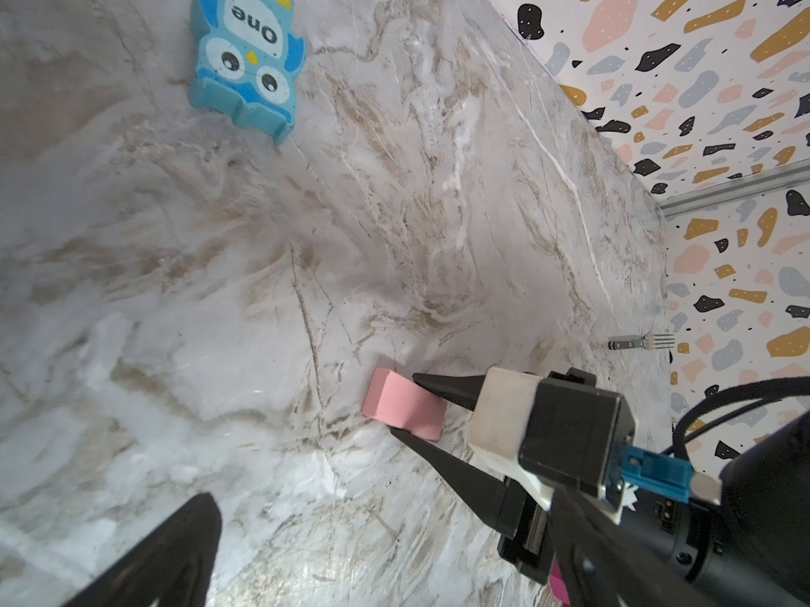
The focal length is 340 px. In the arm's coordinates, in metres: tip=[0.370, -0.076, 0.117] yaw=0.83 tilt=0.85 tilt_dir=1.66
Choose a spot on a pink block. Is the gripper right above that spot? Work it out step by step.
Pink block: pixel (407, 407)
Going straight down, the gripper lands at: (254, 445)
Error right in the picture ≈ 0.094 m
Error up in the picture ≈ 0.013 m
Picture right, in the arm's axes = (cos(yaw), sin(yaw)) = (cos(0.83), sin(0.83)) = (0.675, 0.738)
Picture up, in the arm's axes = (-sin(yaw), cos(yaw)) = (-0.738, 0.675)
Move = error right · picture right + error up · picture up = 0.094 · (0.675, 0.738) + 0.013 · (-0.738, 0.675) = (0.054, 0.078) m
Goal = tip + move = (0.370, -0.076) + (0.054, 0.078) = (0.424, 0.002) m
Distance to move = √(0.054² + 0.078²) = 0.095 m
Lined up (within 0.02 m)? 0.095 ≥ 0.02, so no
